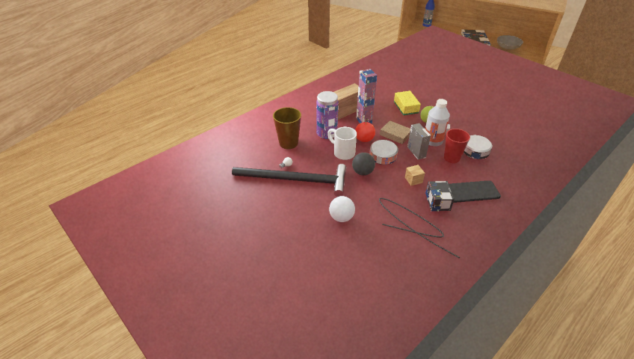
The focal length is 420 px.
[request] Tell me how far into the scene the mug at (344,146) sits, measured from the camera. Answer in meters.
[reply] 1.26 m
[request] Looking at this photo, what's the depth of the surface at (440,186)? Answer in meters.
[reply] 1.14 m
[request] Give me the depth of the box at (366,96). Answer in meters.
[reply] 1.35 m
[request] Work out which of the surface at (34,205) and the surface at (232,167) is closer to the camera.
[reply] the surface at (232,167)
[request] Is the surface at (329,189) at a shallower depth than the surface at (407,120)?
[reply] yes
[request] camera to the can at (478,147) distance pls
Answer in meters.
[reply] 1.28 m
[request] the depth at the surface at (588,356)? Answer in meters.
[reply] 1.70 m
